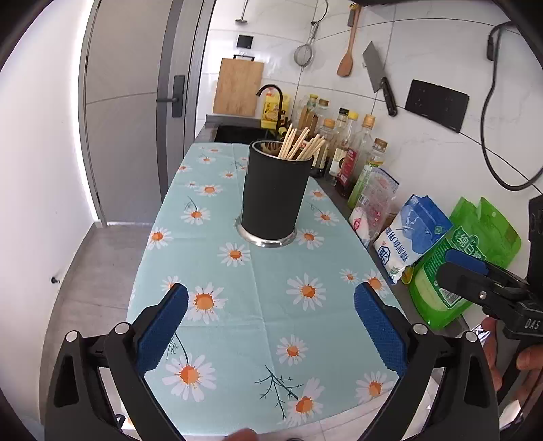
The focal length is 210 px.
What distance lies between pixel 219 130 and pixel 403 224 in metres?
1.09

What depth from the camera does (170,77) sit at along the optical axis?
3.011ft

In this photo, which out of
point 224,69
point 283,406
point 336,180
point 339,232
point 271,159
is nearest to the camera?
point 283,406

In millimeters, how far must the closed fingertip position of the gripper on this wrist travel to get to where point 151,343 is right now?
83

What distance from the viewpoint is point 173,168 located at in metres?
1.32

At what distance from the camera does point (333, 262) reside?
373 millimetres

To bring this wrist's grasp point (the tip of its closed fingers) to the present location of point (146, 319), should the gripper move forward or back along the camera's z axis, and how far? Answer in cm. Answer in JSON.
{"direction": "back", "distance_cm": 5.8}

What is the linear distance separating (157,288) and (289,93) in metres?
1.29

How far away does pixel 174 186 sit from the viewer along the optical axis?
481mm

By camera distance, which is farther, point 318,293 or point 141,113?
point 141,113

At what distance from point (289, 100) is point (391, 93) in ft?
2.83

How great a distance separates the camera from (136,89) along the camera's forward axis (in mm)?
892

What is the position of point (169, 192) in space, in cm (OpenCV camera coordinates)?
(-24.9, -8.3, 45.8)

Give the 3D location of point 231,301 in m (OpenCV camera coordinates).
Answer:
(-0.057, 0.104, 0.275)

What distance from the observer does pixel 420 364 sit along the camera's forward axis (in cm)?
4.5

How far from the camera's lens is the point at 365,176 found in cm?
49.2

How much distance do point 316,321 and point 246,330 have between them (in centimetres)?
9.9

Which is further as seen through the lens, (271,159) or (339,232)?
(339,232)

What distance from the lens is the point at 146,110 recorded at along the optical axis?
100.6 cm

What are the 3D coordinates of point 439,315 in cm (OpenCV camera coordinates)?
(29.7, 15.8, 26.1)

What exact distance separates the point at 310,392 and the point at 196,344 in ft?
0.49

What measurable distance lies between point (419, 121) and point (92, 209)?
2.11 meters

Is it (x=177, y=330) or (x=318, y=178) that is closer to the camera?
(x=177, y=330)

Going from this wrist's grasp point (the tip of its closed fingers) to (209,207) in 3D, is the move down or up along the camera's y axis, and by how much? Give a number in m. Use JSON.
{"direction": "up", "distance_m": 0.077}

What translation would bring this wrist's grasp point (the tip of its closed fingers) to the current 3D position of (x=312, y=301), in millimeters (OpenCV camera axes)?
(60, 78, 168)

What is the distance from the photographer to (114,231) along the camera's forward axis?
4.687 feet

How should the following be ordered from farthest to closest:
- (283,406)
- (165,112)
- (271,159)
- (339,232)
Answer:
(165,112) → (339,232) → (271,159) → (283,406)
